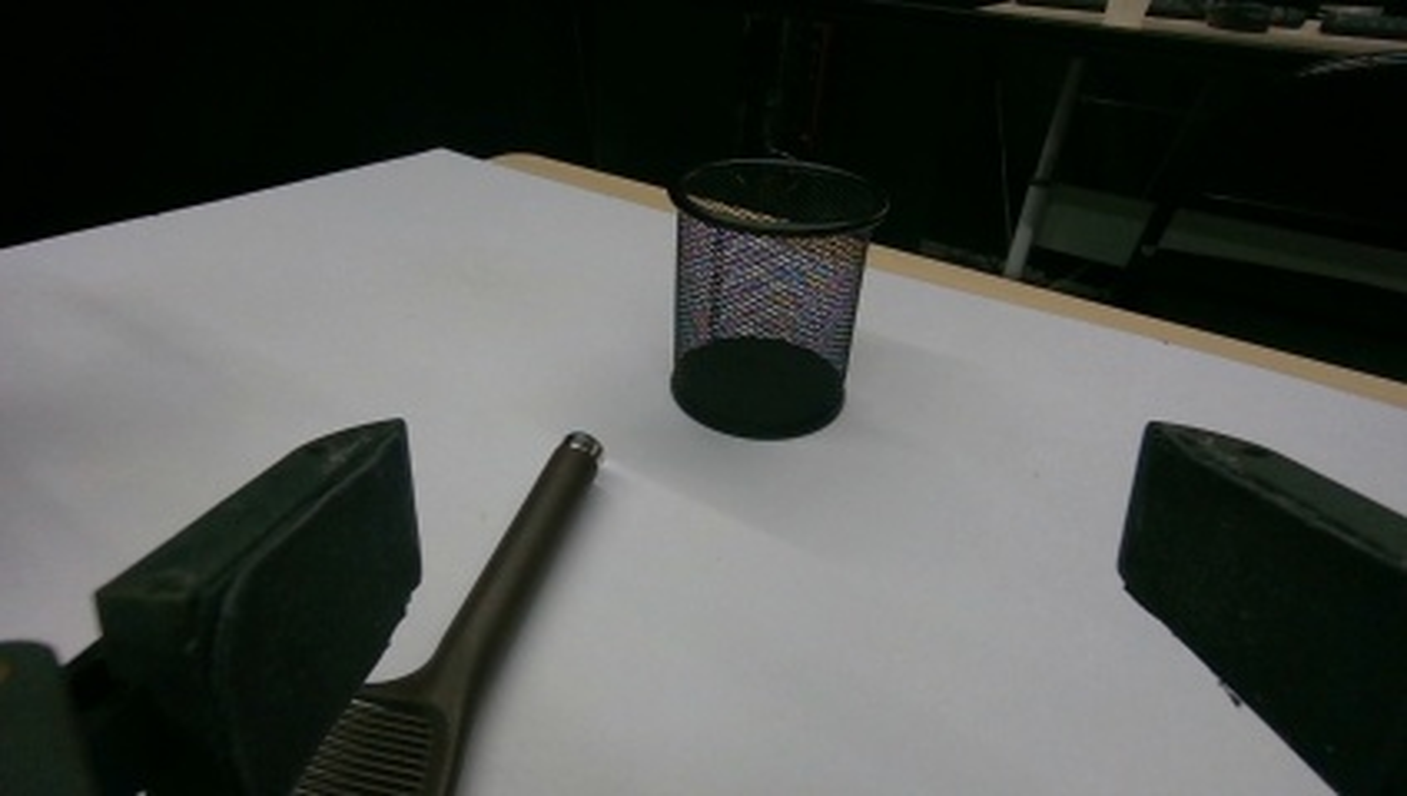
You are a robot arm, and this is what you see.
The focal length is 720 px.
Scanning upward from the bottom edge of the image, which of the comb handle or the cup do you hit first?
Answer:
the comb handle
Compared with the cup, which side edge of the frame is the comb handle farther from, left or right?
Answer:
right
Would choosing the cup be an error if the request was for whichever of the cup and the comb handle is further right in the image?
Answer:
no
